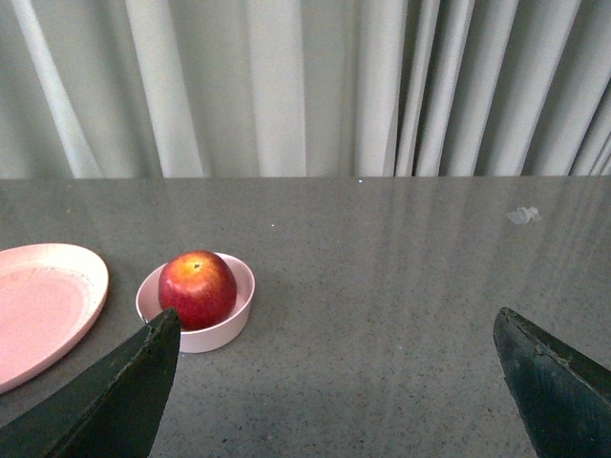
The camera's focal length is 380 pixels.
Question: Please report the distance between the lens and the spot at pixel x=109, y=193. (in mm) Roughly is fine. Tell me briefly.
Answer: Looks like 661 mm.

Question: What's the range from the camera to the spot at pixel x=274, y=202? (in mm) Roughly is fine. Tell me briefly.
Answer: 632 mm from the camera.

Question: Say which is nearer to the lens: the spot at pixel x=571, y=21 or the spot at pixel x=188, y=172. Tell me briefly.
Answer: The spot at pixel x=571, y=21.

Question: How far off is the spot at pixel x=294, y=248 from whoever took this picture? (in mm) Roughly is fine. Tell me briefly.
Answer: 522 mm from the camera.

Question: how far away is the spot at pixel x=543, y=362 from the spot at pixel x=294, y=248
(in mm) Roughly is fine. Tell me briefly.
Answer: roughly 446 mm

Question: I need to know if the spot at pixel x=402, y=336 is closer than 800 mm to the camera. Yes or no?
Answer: yes

